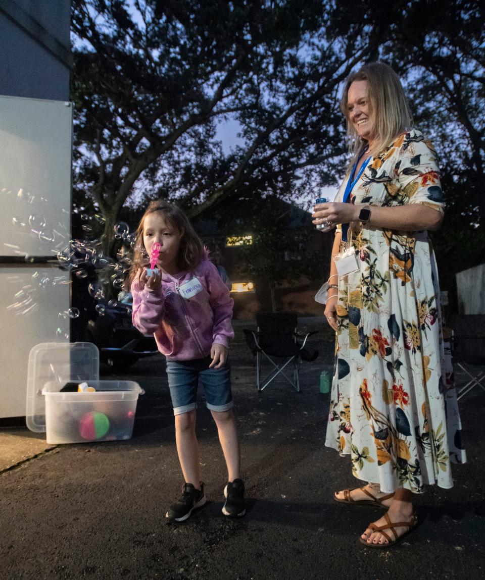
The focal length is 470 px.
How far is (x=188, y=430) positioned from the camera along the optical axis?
2.37m

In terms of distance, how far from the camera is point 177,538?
2.13 m

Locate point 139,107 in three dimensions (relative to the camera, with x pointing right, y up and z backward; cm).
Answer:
(-279, 495, -1277)

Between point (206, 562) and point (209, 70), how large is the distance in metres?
12.9

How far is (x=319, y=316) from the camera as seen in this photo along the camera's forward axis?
29.5 m

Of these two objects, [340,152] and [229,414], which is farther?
[340,152]

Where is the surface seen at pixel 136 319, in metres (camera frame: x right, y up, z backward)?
(-0.48, -0.13, -2.12)

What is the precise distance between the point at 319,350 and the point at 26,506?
8.96 meters

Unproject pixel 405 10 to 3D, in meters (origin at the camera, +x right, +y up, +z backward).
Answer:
(4.57, 7.84, -13.23)

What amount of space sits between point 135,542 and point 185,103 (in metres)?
12.4

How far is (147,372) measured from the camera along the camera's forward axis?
756 centimetres

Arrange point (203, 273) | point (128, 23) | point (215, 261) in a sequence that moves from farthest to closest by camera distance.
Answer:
point (128, 23) > point (215, 261) > point (203, 273)

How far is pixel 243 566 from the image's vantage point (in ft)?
6.22

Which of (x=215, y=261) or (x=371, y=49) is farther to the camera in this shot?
(x=371, y=49)

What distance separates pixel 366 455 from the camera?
2021 millimetres

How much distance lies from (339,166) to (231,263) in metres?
15.6

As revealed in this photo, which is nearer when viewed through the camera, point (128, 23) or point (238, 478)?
point (238, 478)

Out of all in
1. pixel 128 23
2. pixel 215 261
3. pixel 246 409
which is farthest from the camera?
pixel 128 23

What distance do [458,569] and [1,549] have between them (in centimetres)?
191

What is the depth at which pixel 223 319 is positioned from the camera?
2369 millimetres

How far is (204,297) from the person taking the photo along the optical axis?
2.34m

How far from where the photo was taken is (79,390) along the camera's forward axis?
373 centimetres

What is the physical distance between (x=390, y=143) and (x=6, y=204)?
10.8 feet
